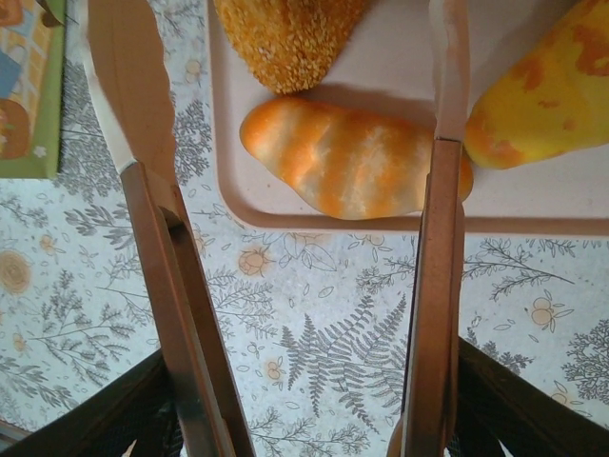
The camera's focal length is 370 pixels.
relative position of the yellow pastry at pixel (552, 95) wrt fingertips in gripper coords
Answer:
right by 0.106 meters, up by 0.053 meters, forward by 0.101 meters
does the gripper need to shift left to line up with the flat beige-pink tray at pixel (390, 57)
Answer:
no
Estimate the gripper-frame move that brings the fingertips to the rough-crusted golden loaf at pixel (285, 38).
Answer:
left by 0.013 meters, up by 0.075 meters, forward by 0.141 meters
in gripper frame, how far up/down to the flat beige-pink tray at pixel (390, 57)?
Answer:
up by 0.066 meters
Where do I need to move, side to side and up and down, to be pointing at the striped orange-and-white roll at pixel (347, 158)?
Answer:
right by 0.019 meters, up by 0.020 meters
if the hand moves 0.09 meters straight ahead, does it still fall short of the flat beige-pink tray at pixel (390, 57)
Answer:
yes
